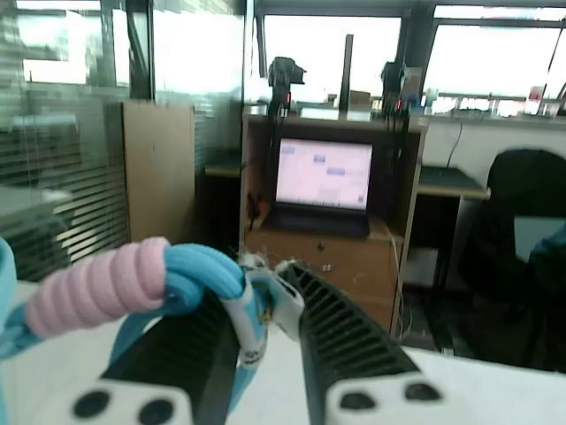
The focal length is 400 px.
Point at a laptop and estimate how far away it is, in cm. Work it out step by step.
Pixel: (323, 176)
Opposite edges: (277, 184), (368, 191)
Size in pixels = √((368 - 277)² + (191 - 184)²) = 91 px
True size ≈ 32.8 cm
Depth = focal length · true size / size in pixels = 400 · 32.8 / 91 = 144.2 cm
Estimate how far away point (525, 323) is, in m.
1.869
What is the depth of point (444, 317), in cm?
204.3
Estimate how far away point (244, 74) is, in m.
2.061
